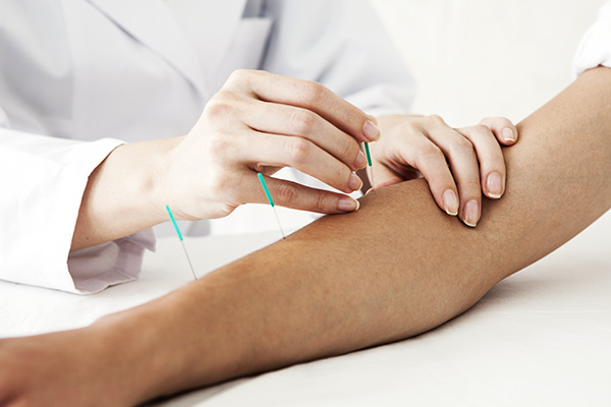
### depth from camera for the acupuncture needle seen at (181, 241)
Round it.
Around 21 inches

